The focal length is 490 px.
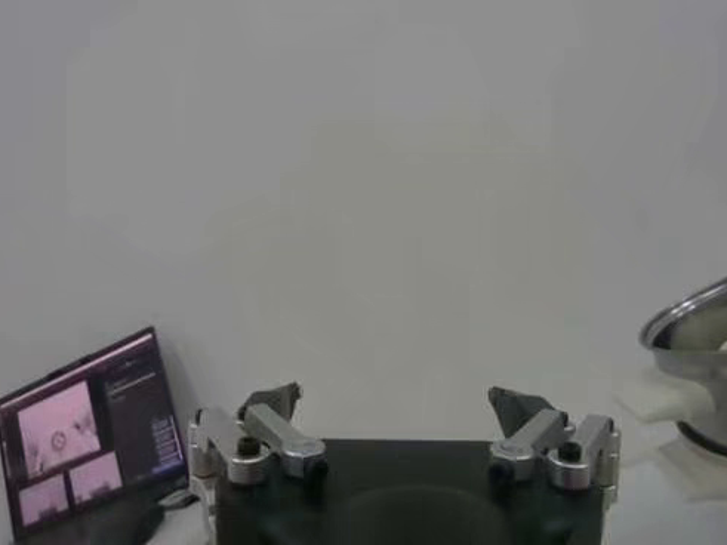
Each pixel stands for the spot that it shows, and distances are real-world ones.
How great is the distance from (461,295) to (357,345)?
0.598ft

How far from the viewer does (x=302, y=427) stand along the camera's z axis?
0.80 m

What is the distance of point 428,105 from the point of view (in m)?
0.74

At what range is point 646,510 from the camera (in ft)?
1.80

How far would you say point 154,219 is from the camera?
2.934 feet

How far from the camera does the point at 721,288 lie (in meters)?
0.46

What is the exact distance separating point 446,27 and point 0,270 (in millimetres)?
980

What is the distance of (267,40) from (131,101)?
0.953 feet

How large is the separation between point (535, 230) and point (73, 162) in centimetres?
86.0

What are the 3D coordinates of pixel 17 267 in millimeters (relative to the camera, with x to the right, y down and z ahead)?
(-699, -10, 994)

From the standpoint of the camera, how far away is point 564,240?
679mm

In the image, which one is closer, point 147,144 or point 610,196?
point 610,196

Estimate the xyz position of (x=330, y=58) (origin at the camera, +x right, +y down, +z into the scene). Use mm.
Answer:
(-52, -346, 790)

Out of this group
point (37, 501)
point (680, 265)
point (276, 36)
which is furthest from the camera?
point (37, 501)

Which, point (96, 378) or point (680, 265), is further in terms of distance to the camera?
point (96, 378)

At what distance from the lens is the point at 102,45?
92.8 centimetres

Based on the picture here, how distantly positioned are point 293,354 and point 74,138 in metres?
0.61

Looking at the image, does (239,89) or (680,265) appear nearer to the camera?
(680,265)

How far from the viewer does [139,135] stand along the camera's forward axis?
904 millimetres

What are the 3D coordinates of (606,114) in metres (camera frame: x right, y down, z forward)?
(0.335, -0.217, 0.658)

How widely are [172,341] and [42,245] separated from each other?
356 mm

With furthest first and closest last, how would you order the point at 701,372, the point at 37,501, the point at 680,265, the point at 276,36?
the point at 37,501 > the point at 276,36 > the point at 680,265 > the point at 701,372

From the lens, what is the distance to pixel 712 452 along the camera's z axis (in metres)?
0.34
